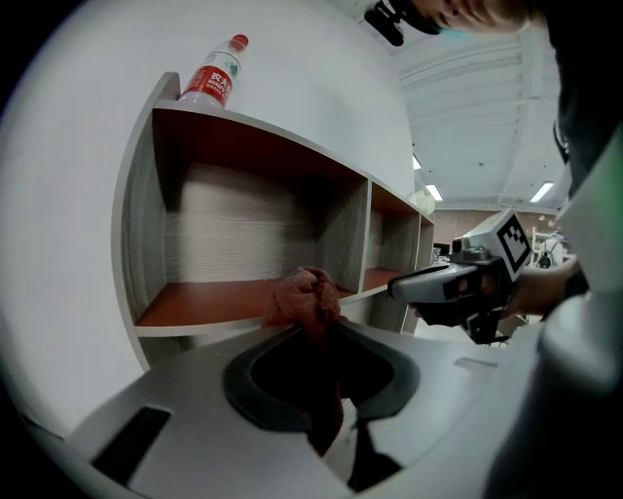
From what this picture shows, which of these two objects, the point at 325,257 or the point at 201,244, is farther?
the point at 325,257

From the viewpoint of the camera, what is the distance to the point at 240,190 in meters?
0.239

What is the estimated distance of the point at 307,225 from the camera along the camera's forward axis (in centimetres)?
33.0

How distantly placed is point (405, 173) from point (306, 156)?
0.664 m

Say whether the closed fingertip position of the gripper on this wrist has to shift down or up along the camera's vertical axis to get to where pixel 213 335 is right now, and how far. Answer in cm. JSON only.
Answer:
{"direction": "down", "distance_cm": 11.8}

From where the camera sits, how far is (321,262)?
333mm

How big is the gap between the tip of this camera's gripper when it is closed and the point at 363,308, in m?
0.467

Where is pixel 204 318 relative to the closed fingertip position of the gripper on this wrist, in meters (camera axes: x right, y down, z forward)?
(-0.123, 0.020, 0.016)

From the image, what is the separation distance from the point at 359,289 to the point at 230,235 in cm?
24.9

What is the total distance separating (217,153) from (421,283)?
0.312 meters

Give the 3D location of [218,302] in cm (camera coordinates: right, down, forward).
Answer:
(-12.2, 6.9, 16.3)

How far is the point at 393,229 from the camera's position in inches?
19.32

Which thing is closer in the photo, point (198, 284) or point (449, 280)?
point (449, 280)

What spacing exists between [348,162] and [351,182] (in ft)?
0.202

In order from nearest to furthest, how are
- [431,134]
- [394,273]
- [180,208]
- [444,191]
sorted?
1. [180,208]
2. [394,273]
3. [431,134]
4. [444,191]

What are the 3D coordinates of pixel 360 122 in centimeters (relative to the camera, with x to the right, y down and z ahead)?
(15.6, -42.2, 38.8)

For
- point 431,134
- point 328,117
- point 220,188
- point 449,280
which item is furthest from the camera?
point 431,134

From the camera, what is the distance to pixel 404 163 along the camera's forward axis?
593mm

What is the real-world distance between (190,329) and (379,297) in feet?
1.879

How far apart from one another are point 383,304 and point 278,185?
20.89 inches

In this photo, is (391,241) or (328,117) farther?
(391,241)

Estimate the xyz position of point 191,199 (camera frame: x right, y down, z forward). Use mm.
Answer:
(-200, -81, 192)

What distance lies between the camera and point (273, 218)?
0.921 ft

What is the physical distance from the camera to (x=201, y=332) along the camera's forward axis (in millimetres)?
113

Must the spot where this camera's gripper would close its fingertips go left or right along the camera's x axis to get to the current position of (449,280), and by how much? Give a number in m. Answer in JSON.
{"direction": "right", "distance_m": 0.130}

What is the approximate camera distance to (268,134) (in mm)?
133

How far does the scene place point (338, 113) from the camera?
0.332 m
